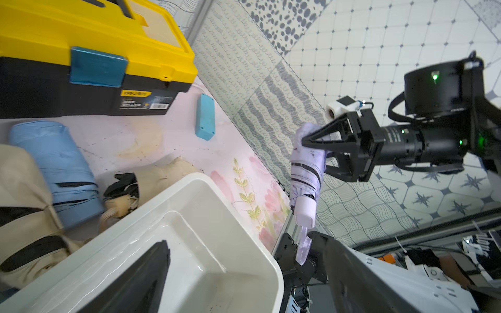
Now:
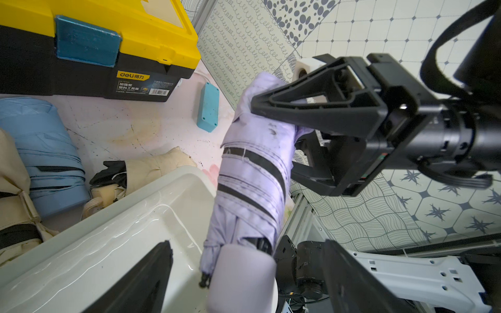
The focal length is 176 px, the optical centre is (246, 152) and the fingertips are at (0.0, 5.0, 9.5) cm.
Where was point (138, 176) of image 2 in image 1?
[149, 185]
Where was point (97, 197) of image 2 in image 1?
[112, 208]
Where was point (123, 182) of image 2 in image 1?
[135, 192]
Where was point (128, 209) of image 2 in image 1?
[142, 217]
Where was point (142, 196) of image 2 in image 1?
[155, 204]
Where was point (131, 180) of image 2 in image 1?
[142, 190]
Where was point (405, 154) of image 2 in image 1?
[383, 157]
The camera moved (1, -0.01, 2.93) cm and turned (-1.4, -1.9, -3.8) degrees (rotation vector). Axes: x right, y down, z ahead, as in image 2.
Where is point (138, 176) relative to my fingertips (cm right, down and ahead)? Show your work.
In image 1: (149, 185)
Lens distortion: small
Corrected for the turn = (149, 185) rotated by (1.4, 1.9, 3.8) degrees = (155, 174)
Parallax in x = 155 - 138 = 17 px
Pixels from centre = 155 - 246 = -91 px
Depth = (focal length * move right - pixels from centre * move ahead) / parallax = (176 * 1 - (-91) * 2.93) / 17 = (176 - (-266.63)) / 17 = 442.63 / 17 = 26.0 cm
Right of the camera ~ -15.9 cm
Down from the camera ~ 3.3 cm
Offset = (right, down, depth) - fingertips = (-15.9, 3.3, 26.0) - (0.0, 5.0, 9.5) = (-15.9, -1.7, 16.5) cm
Between the fingers? no
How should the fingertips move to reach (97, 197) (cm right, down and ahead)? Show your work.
In image 1: (112, 208)
Lens distortion: small
Corrected for the turn = (112, 208) rotated by (1.4, 1.9, 3.8) degrees = (119, 194)
Parallax in x = 119 - 97 = 22 px
Pixels from centre = 119 - 246 = -127 px
Depth = (focal length * move right - pixels from centre * move ahead) / parallax = (176 * 1 - (-127) * 2.93) / 22 = (176 - (-372.11)) / 22 = 548.11 / 22 = 24.9 cm
Right of the camera ~ -21.1 cm
Down from the camera ~ 6.0 cm
Offset = (right, down, depth) - fingertips = (-21.1, 6.0, 24.9) - (0.0, 5.0, 9.5) = (-21.1, 1.0, 15.4) cm
Between the fingers? no
